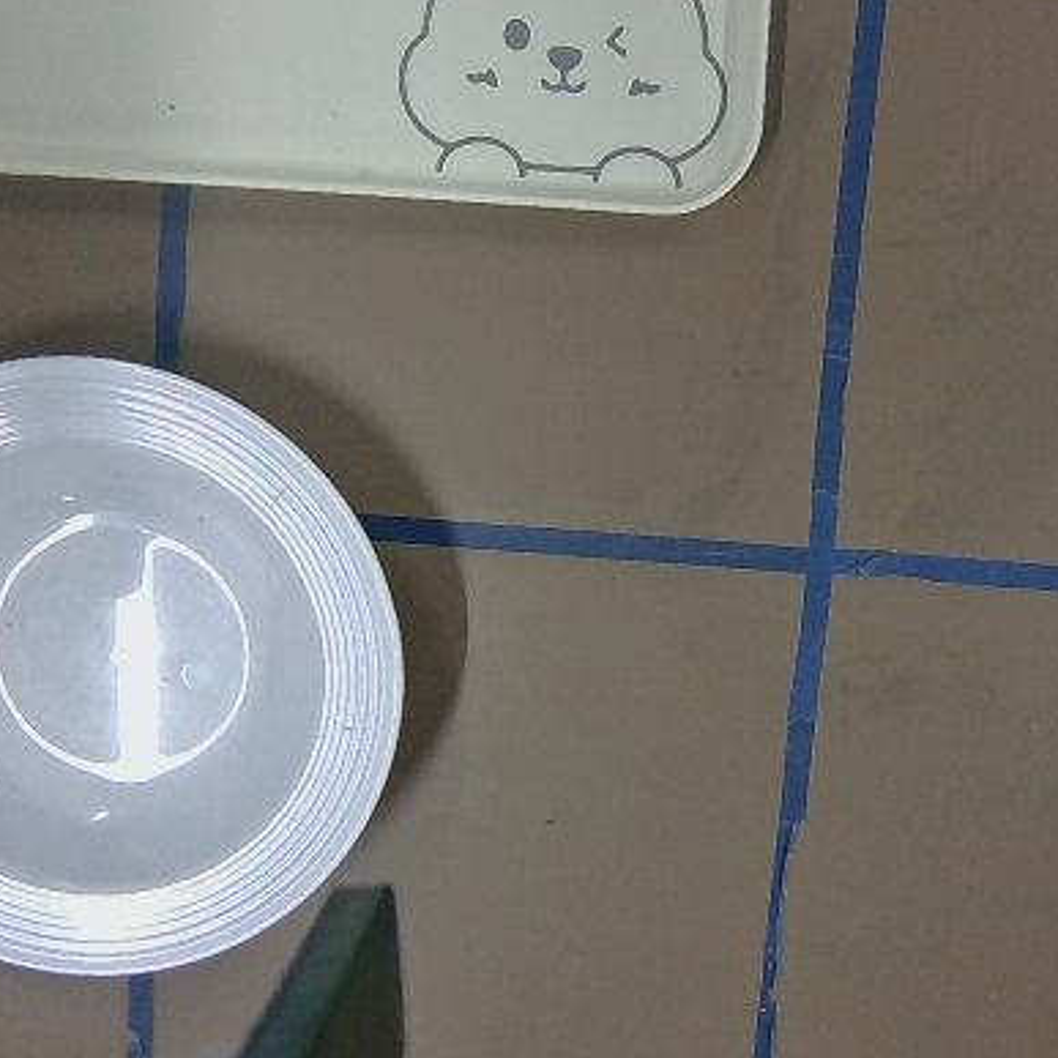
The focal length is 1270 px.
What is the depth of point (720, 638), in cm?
48.4
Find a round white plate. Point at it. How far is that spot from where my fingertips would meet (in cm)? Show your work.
Where the fingertips would meet: at (777, 906), depth ≈ 16.0 cm
Round white plate: at (105, 668), depth ≈ 47.4 cm
Ahead = object depth - fingertip depth = 47.4 - 16.0 = 31.4 cm
Right of the fingertips ≈ -22.8 cm
Down from the fingertips ≈ 2.4 cm
Distance = √(ahead² + right² + down²) = √(31.4² + (-22.8)² + 2.4²) = 38.9 cm
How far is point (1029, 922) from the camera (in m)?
0.501
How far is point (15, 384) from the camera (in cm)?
43.5
